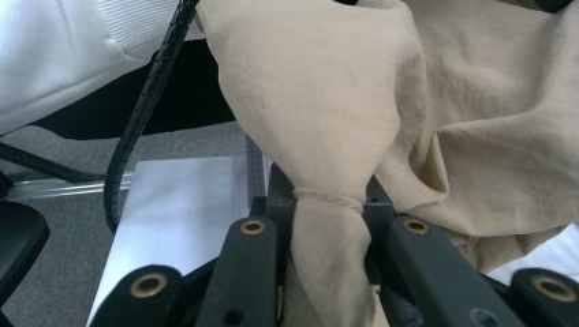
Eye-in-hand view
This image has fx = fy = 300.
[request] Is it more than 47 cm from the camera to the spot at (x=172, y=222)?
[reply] Nope
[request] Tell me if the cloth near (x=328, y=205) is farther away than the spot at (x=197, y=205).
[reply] Nope
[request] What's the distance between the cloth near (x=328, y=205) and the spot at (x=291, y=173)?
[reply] 1.4 cm
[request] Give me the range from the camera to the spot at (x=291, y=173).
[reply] 8.5 cm
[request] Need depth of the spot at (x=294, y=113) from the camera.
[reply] 8.5 cm
